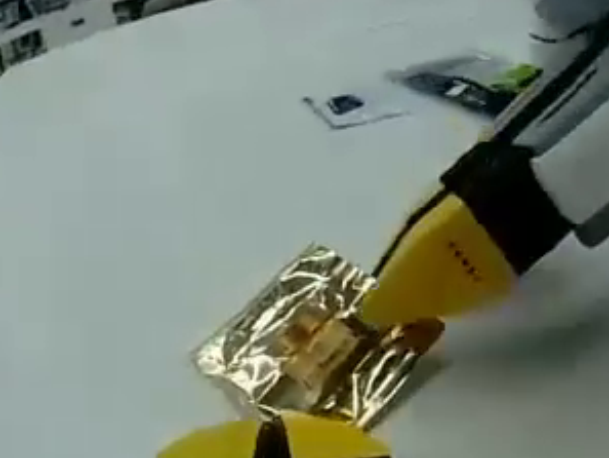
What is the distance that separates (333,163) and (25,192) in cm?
21.5

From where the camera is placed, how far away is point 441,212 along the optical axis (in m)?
0.115

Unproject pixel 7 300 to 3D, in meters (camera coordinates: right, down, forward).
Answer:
(-0.144, 0.036, 0.174)

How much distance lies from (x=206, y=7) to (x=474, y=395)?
915mm

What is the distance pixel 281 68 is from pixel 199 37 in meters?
0.243

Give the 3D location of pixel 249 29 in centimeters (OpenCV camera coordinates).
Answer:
(-7.3, -27.7, 55.7)

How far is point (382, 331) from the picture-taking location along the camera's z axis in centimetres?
13.7

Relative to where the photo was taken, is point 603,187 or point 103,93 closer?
point 603,187

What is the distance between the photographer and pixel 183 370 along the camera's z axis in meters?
0.141

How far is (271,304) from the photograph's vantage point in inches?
5.81

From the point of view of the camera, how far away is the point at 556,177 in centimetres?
9.3

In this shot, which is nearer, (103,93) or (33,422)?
(33,422)

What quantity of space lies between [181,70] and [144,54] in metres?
0.156

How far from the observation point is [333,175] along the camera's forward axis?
0.229 m

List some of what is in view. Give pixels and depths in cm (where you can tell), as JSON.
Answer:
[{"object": "crinkled gold foil sachet", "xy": [304, 329], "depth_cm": 13.9}, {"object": "dark packet", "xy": [472, 77], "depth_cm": 32.2}, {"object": "white table", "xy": [105, 171], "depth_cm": 26.5}, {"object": "clear sachet", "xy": [341, 105]}]

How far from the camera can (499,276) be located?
11.1 centimetres

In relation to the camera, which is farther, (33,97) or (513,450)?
(33,97)

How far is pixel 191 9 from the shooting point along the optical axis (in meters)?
0.837
